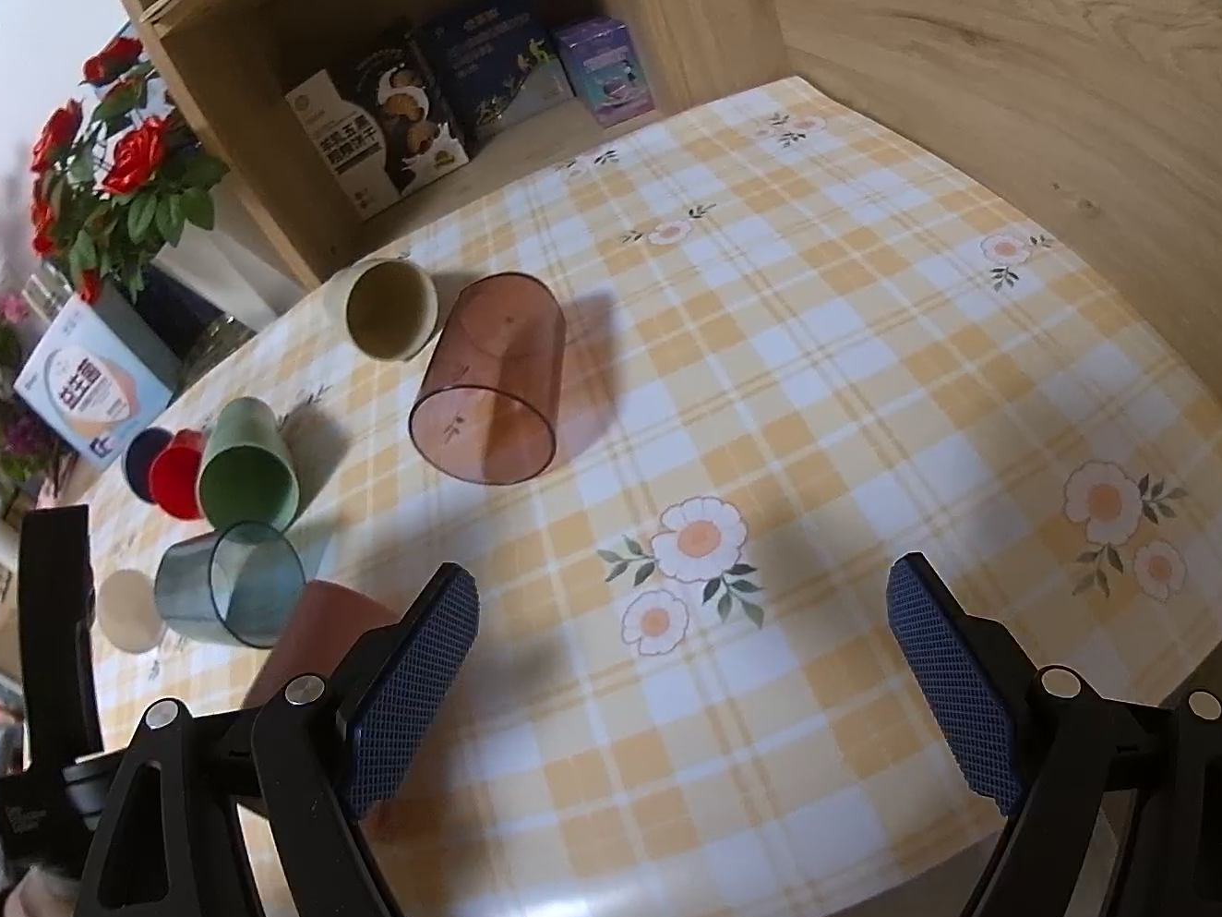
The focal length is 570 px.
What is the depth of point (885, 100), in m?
0.380
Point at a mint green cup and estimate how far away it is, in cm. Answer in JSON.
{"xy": [248, 476], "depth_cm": 31.3}
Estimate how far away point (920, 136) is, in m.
0.364
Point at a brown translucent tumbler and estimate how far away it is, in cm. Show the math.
Position in the image: (484, 418)
Edge pixels: (478, 483), (496, 275)
Apparent size = √((496 - 478)² + (483 - 275)²) = 209 px
Actual size ≈ 10.6 cm
Depth = focal length × actual size / apparent size = 570 × 10.6 / 209 = 28.9 cm
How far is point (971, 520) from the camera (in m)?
0.199
